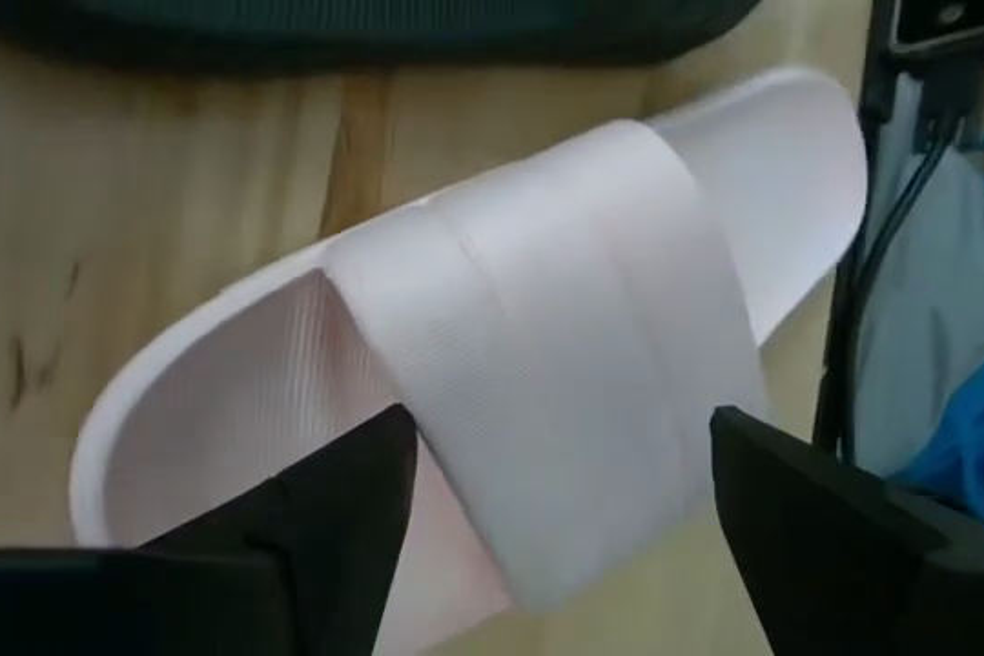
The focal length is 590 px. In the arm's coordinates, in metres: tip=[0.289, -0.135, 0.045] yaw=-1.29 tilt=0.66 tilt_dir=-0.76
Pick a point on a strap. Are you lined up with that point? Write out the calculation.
Strap: at (553, 365)
Going straight down, the gripper lands at: (552, 430)
Gap right in the image ≈ -0.001 m
Gap up in the image ≈ 0.013 m
Image right, in the arm's axes = (cos(yaw), sin(yaw)) = (cos(-1.29), sin(-1.29)) = (0.277, -0.961)
Image up, in the arm's axes = (-sin(yaw), cos(yaw)) = (0.961, 0.277)
Move = gap right · image right + gap up · image up = -0.001 · (0.277, -0.961) + 0.013 · (0.961, 0.277) = (0.012, 0.005) m
Goal = tip + move = (0.289, -0.135) + (0.012, 0.005) = (0.301, -0.130) m
Length of the move = √(0.012² + 0.005²) = 0.013 m
Lined up (within 0.02 m)? 0.013 < 0.02, so yes
